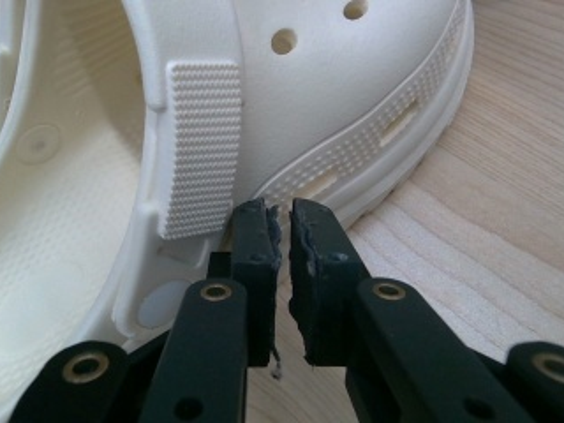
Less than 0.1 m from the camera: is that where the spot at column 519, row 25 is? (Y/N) N
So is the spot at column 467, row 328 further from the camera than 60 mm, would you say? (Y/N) Y
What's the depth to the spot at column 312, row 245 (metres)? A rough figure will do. 0.08 m
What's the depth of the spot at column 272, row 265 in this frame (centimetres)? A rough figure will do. 8 cm
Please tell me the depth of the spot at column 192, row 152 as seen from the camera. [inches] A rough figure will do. 3 in
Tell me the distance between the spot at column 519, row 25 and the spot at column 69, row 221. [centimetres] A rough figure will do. 21 cm
